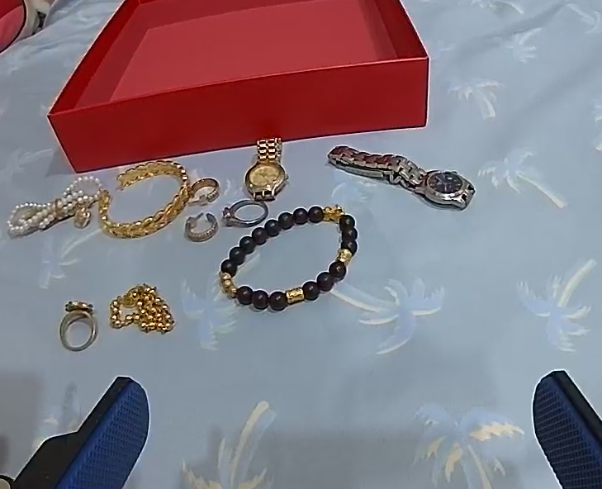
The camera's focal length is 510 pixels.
Check whether the spot at pixel (437, 333) lies at a greater depth than the spot at pixel (253, 477). Answer in JSON. -> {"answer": true}
Taking 10 cm as the threshold, is the spot at pixel (523, 247) beyond it from the camera? Answer in JSON. -> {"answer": true}
Tell me the distance from the viewpoint to the spot at pixel (284, 428). Use centimeters. Answer in JSON. -> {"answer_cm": 19.2}
Where along the depth axis is the spot at pixel (440, 207), counting from the camera, in centimeters? Answer in JSON. -> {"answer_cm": 26.3}
Estimate the distance from the camera to the spot at pixel (2, 331). Use centimeters. Answer in JSON. -> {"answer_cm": 24.3}
The spot at pixel (324, 438) is how far from the camera, in centimeters? Answer in JSON. -> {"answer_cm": 18.7}
